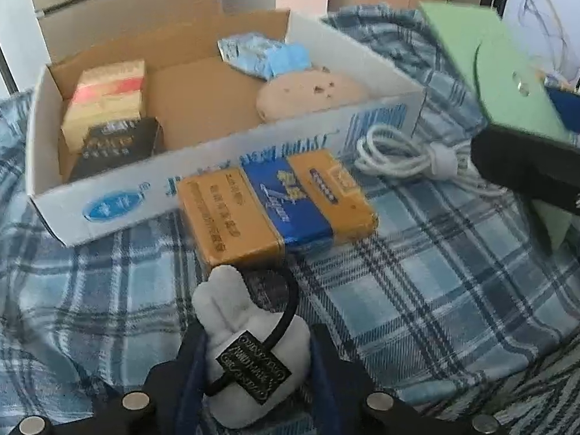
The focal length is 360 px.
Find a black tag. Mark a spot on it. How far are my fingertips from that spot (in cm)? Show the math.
Where the fingertips would meet: at (256, 334), depth: about 13.1 cm
Black tag: at (255, 369), depth: about 10.2 cm
Forward = object depth - fingertip depth = 10.2 - 13.1 = -2.9 cm
Right of the fingertips: about 0.0 cm
Down from the fingertips: about 0.4 cm
Distance = sqrt(forward^2 + right^2 + down^2) = sqrt((-2.9)^2 + 0.0^2 + 0.4^2) = 2.9 cm
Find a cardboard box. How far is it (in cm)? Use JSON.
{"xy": [200, 100], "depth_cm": 25.4}
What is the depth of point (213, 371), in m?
0.104
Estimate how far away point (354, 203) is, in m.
0.170
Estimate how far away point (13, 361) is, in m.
0.117
